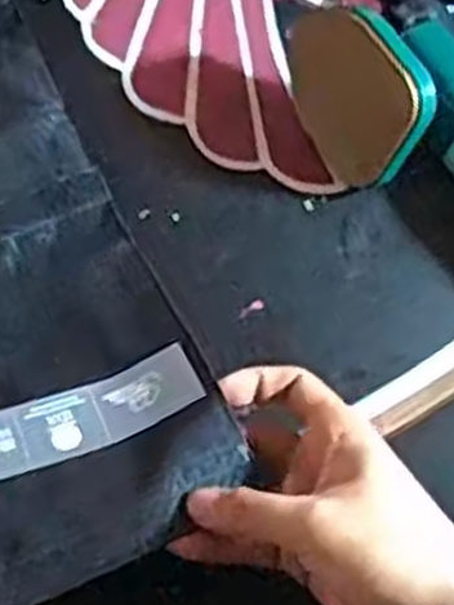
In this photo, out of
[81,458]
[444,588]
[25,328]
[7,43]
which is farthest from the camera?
[7,43]

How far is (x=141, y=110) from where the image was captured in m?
0.58

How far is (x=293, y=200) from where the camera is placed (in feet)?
1.85

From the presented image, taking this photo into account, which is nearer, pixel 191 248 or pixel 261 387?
pixel 261 387

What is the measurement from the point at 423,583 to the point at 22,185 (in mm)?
290

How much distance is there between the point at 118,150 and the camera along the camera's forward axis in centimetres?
56.9

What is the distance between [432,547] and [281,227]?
0.687 ft

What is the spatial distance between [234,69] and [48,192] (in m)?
0.14

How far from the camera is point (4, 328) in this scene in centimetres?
50.3

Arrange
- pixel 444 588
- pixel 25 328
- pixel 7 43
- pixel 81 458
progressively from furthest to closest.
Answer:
pixel 7 43 > pixel 25 328 > pixel 81 458 > pixel 444 588

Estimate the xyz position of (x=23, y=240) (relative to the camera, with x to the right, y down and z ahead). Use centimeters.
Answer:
(-10.6, -3.2, 52.3)

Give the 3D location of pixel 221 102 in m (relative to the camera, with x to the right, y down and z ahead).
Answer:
(-0.004, -0.117, 0.592)

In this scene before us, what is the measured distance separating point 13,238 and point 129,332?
0.272ft

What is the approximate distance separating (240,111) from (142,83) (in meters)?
0.06

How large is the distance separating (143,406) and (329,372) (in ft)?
0.34

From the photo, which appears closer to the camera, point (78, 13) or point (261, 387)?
point (261, 387)

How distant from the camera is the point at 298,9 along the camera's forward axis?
62.1 centimetres

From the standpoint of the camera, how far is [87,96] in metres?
0.58

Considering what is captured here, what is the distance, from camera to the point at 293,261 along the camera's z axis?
543mm

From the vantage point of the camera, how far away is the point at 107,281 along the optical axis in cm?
51.5

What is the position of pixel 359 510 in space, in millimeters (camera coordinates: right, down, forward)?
(53, 84, 407)

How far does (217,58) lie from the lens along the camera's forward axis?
60.6cm

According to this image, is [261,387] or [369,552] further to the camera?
[261,387]
